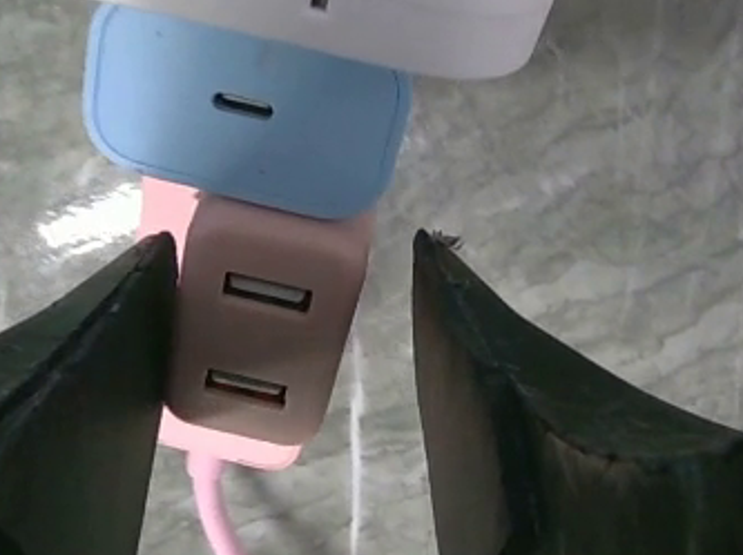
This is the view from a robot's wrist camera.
### Suppose I mirror this picture across its horizontal axis. Would the blue charger then appear on the left or right?
left

### If the picture were flipped upside down, would the brownish-pink USB plug be below the blue charger?
no

